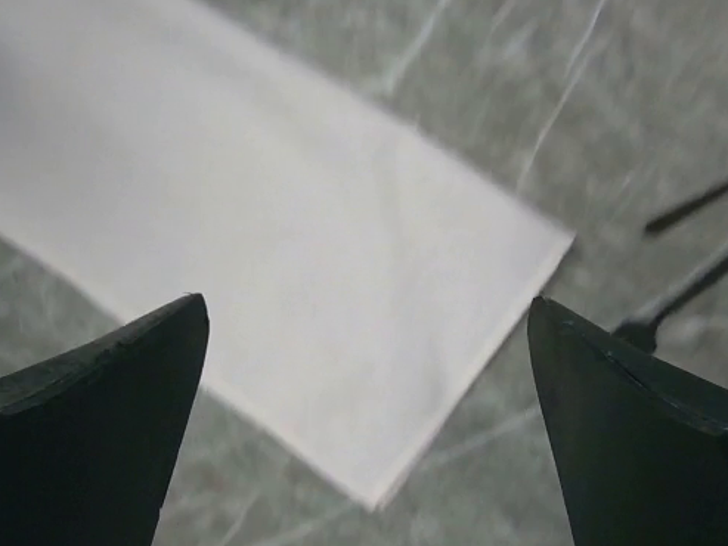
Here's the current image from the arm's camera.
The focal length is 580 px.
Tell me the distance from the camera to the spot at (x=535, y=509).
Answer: ~401 millimeters
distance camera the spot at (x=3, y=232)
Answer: ~473 millimeters
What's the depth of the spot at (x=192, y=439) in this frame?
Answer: ~445 millimeters
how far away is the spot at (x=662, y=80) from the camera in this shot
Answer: ~386 millimeters
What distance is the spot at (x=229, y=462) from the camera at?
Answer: ~440 millimeters
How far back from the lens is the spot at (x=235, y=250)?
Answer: ~437 millimeters
